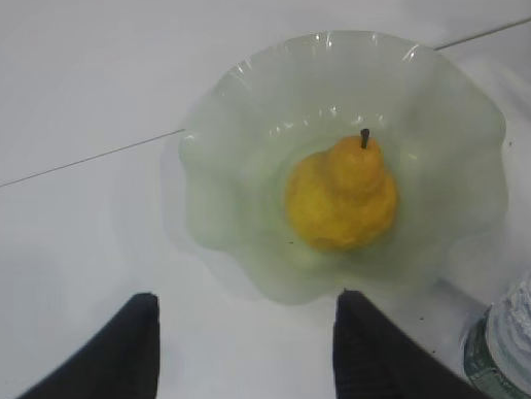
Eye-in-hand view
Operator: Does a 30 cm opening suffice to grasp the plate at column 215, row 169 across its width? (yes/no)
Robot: yes
